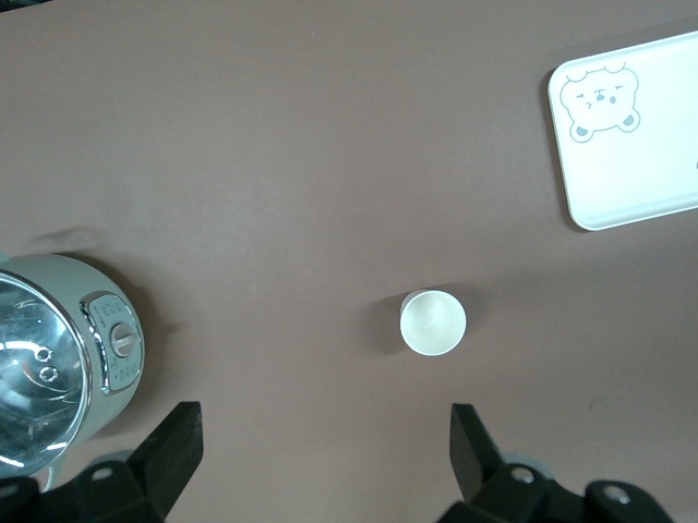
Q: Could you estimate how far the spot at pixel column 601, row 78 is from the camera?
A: The spot at pixel column 601, row 78 sits about 21.5 inches away.
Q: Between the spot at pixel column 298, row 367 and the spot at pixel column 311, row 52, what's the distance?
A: Approximately 16.5 inches.
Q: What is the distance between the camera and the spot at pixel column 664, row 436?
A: The depth is 23.3 inches.
